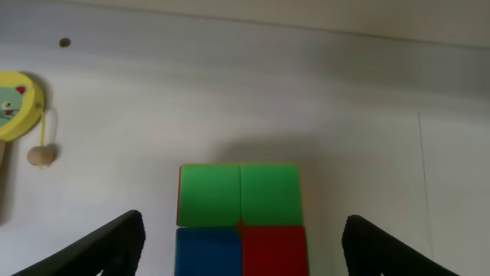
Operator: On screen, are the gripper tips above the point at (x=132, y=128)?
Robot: No.
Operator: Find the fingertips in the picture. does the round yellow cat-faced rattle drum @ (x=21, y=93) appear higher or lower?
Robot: Higher.
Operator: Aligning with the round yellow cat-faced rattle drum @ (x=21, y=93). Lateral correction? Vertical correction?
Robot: Left by 5.7in, up by 1.0in.
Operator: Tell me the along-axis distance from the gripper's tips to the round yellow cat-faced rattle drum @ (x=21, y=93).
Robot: 3.2in.
